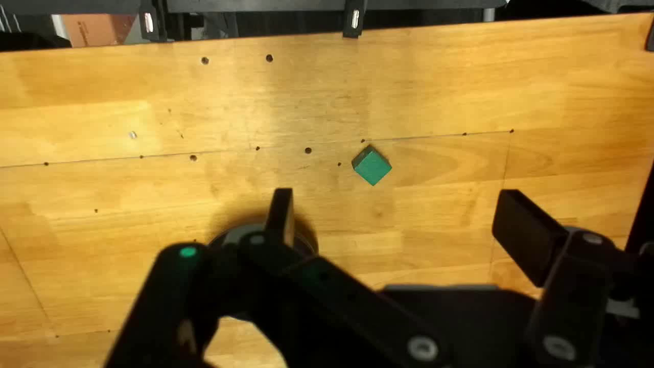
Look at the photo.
Could you tell me the width of the green cube, in centimetres?
Answer: 4.6
